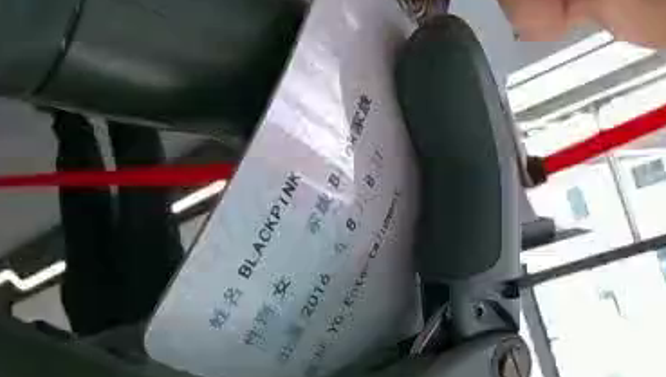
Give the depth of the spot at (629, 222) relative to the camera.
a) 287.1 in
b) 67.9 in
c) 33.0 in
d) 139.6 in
d)
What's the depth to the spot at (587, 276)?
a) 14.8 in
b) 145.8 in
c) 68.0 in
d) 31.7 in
b)
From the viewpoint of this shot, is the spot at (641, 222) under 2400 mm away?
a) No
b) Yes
a)
